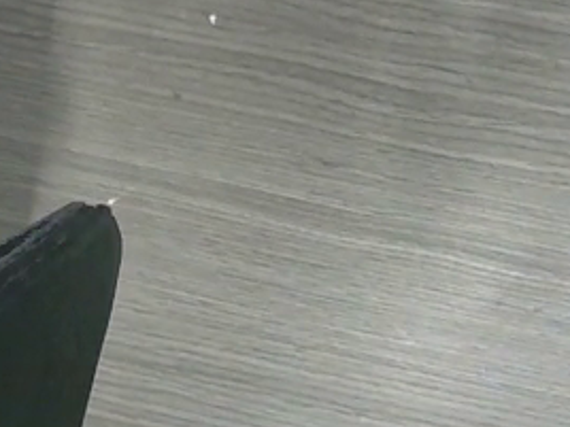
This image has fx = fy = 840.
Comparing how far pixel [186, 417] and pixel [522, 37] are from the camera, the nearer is pixel [522, 37].
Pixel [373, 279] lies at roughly 292 millimetres from the camera.
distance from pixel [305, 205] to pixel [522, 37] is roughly 93 millimetres
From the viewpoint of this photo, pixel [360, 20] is 272 millimetres away.
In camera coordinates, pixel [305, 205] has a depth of 290 millimetres.
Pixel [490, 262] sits 285 millimetres from the camera.
